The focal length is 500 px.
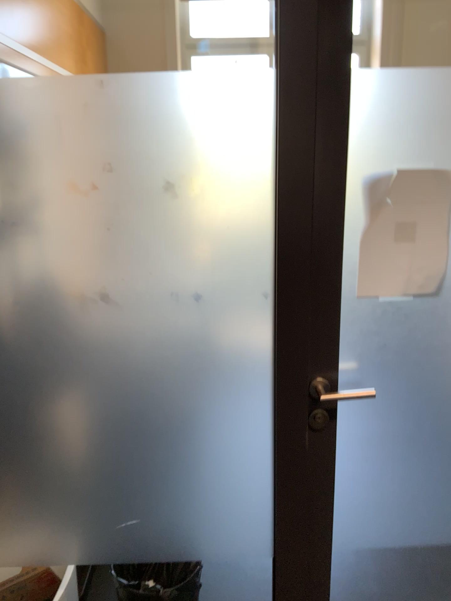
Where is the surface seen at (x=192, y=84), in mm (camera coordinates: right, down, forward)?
(-67, -442, 1062)

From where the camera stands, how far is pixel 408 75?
109cm

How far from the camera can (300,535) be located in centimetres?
135

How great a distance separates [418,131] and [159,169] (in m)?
0.57

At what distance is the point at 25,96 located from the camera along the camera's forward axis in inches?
41.7

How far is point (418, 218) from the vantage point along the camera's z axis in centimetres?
116

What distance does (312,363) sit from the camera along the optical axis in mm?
1210

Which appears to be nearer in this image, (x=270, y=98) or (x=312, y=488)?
(x=270, y=98)

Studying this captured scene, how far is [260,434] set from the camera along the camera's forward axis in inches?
51.0

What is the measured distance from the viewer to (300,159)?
1.07 m

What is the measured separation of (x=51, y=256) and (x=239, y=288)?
17.2 inches

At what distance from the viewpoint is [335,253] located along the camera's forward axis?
1.17 meters

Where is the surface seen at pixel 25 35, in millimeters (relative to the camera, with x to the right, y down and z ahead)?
(-1041, -1356, 2639)

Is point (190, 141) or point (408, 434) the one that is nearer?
point (190, 141)

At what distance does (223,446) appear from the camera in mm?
1303

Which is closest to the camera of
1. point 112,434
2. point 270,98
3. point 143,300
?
point 270,98

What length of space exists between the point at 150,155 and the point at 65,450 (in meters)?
0.77

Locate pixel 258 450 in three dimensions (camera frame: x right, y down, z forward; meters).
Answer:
(0.09, 0.41, 1.31)

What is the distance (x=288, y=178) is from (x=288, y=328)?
1.12 ft

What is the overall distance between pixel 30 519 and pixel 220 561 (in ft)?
1.74

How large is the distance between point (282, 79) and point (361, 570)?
1.80 meters

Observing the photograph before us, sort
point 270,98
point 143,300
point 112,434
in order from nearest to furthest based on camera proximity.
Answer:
1. point 270,98
2. point 143,300
3. point 112,434

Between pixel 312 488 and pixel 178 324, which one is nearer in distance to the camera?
pixel 178 324
